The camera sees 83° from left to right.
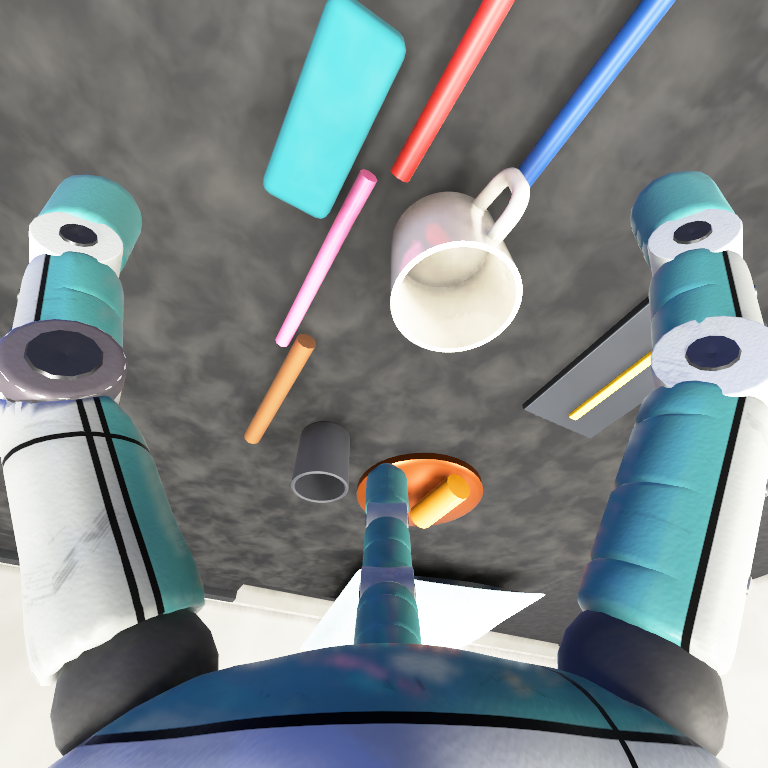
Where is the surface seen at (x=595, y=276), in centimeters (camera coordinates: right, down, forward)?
(18.7, -9.5, 38.5)

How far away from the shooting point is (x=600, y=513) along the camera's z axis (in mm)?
680

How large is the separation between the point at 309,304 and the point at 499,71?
0.22 meters

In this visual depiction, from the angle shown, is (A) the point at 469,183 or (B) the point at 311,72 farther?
(A) the point at 469,183

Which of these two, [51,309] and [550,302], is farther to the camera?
[550,302]

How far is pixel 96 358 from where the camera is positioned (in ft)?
0.20

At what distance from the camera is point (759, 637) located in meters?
2.58

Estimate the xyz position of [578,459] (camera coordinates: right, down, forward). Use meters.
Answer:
(0.259, 0.101, 0.579)

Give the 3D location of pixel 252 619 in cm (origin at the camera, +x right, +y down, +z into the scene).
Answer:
(-80.3, 143.7, 265.2)

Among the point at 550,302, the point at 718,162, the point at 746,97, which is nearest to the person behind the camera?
the point at 746,97

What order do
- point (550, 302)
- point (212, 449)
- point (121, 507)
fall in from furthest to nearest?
point (212, 449)
point (550, 302)
point (121, 507)

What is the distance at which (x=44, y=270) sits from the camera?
2.72 inches

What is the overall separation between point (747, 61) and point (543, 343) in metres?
0.24

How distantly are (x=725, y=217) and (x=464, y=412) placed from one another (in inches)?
17.44

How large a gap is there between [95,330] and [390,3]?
0.960 ft

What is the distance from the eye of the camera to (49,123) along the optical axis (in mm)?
299

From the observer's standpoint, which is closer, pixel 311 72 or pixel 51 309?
pixel 51 309

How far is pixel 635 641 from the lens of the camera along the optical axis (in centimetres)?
4.5

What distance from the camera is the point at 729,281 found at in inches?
2.62

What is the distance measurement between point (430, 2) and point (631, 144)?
0.17m

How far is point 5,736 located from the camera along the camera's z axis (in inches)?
74.09

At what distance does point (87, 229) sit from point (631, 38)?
32.0cm

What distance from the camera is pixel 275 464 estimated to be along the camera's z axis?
58.2 centimetres
